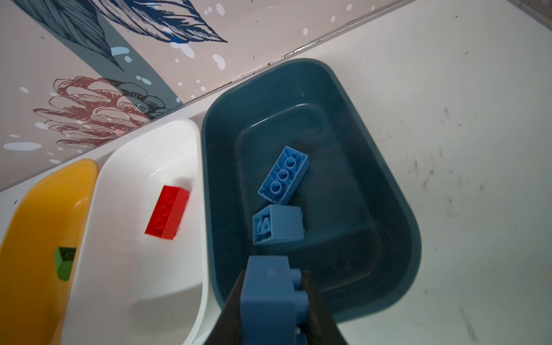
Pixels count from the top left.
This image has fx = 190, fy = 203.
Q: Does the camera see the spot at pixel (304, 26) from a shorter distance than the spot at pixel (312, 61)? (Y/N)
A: N.
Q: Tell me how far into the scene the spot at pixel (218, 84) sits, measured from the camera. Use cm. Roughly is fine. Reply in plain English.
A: That's 39 centimetres.
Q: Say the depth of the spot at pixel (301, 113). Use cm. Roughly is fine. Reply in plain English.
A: About 27 centimetres.
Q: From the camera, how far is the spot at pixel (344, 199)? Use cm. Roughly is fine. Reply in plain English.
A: The camera is 21 centimetres from the spot at pixel (344, 199).
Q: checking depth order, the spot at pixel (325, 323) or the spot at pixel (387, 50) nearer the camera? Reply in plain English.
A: The spot at pixel (325, 323) is the nearer one.
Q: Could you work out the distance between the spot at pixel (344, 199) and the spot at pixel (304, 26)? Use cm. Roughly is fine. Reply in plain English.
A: Just about 30 centimetres.
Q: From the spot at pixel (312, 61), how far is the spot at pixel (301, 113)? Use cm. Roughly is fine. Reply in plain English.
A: Best guess: 7 centimetres.
